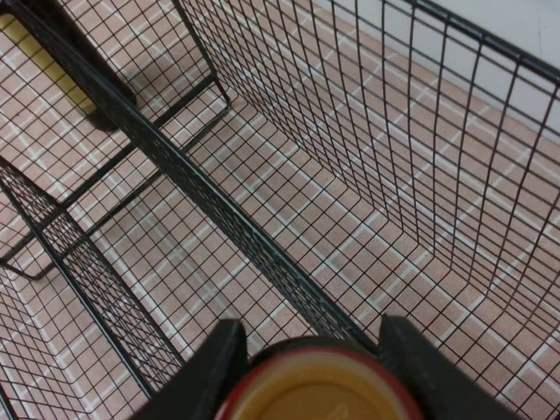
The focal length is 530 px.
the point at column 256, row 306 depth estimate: 40.9 cm
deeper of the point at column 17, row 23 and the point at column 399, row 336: the point at column 17, row 23
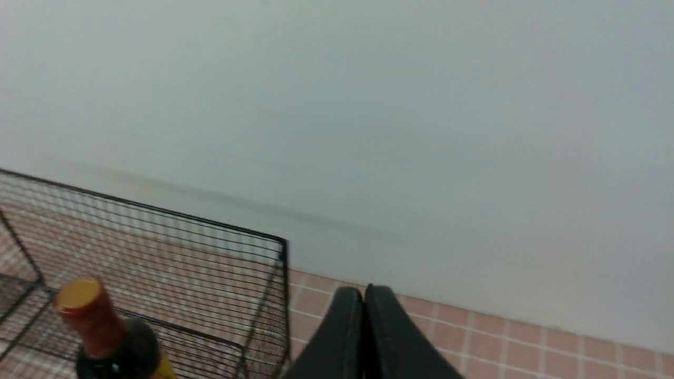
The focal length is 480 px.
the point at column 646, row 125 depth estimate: 41.1 cm
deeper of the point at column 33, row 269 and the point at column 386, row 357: the point at column 33, row 269
